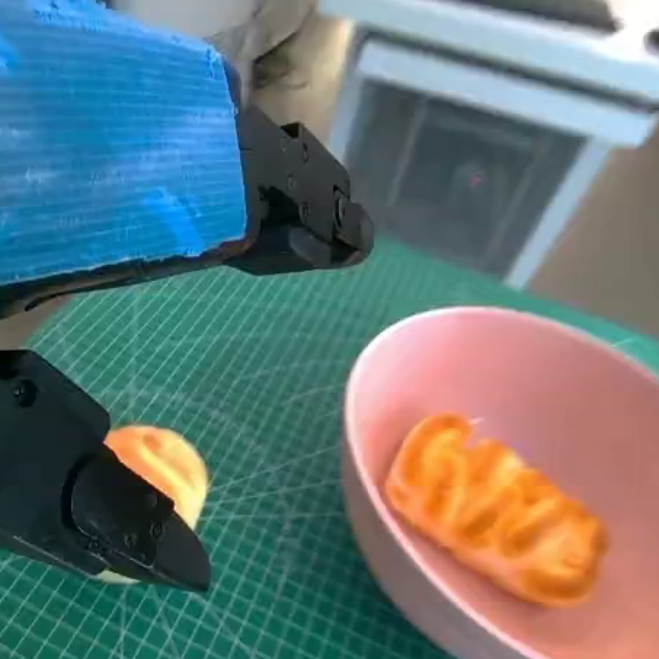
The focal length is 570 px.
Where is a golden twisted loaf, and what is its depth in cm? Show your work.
Location: (473, 498)
Edge pixels: (463, 562), (532, 468)
Size in pixels = sqrt((532 - 463)^2 + (562 - 468)^2) = 117 px
Physical size: about 6.0 cm
Depth = focal length * physical size / size in pixels = 570 * 6.0 / 117 = 29.2 cm
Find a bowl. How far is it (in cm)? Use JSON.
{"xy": [624, 444], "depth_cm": 30.4}
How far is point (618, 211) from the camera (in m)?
1.997
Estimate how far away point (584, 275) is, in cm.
169.3
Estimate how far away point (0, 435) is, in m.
0.078
